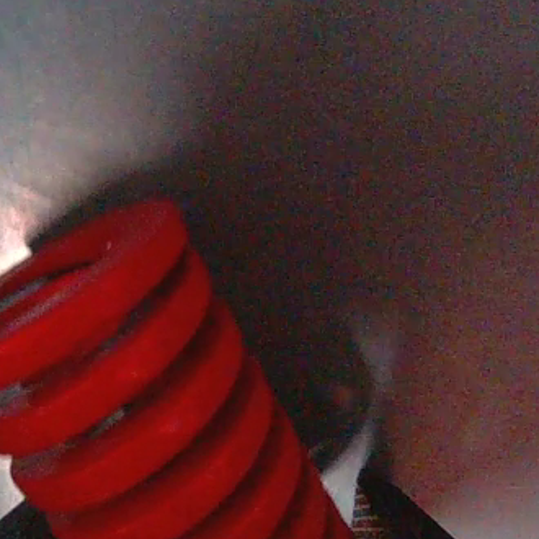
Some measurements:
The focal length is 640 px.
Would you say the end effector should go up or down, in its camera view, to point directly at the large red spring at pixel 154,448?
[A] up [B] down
[A]
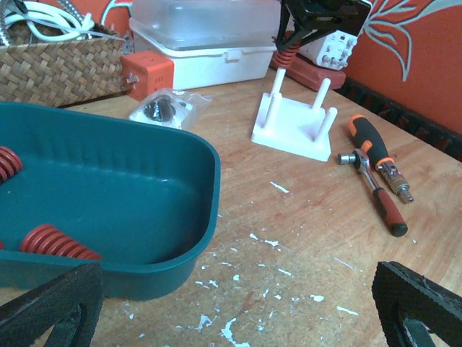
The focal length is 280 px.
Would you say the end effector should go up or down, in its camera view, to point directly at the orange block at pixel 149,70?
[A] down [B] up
[B]
